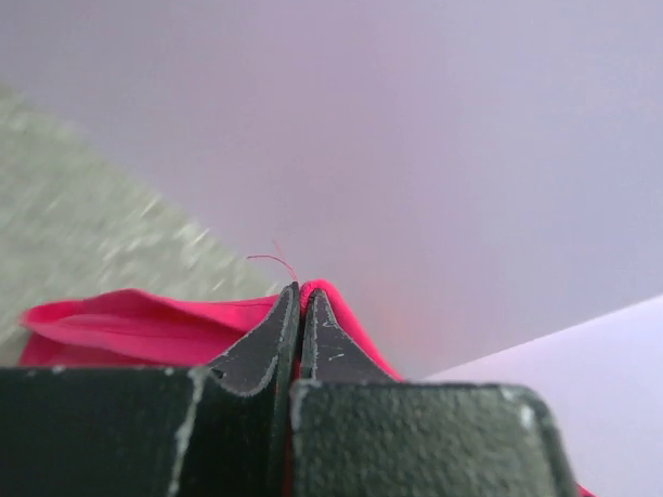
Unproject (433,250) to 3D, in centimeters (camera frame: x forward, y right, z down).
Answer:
(78.6, 18.8, 0.4)

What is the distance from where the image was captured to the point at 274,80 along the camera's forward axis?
0.57 metres

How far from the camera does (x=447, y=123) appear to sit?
0.61 m

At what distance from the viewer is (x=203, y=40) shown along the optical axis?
0.54 m

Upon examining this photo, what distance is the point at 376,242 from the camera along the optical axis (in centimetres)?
77.6

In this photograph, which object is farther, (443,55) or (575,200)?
(575,200)

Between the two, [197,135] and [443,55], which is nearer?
[443,55]

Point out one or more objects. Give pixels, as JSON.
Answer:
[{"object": "red hem", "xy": [334, 296]}]

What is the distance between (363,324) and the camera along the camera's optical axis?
955mm

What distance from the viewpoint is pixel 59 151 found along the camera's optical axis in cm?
59.3

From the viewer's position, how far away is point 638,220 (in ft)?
2.35

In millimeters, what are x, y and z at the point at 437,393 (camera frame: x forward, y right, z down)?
(33, 8, 11)

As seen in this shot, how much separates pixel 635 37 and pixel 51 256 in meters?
0.77

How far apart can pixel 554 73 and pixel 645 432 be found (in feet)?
2.11

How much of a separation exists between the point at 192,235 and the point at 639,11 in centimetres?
69.4

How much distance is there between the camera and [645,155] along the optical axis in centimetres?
62.9

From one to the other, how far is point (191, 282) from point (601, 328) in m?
0.83

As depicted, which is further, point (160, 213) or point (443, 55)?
point (160, 213)
